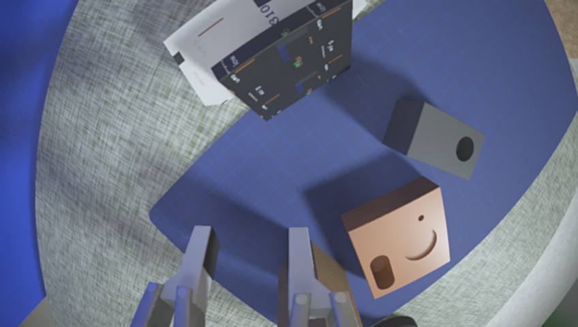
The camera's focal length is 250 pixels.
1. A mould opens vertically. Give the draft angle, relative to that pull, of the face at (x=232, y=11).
about 90°
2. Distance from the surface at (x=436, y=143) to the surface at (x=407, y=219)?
about 3.0 in
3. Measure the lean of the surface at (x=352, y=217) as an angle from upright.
about 0°
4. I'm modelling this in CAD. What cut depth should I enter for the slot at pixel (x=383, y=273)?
about 1.3 in
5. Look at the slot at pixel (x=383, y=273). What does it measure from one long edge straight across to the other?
about 0.8 in
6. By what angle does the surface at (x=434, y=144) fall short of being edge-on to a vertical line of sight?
about 90°
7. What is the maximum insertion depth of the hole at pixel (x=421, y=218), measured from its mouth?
about 0.2 in
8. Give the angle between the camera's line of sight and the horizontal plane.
about 75°
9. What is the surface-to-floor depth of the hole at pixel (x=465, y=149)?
about 0.9 in
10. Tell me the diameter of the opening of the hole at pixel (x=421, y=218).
about 0.3 in
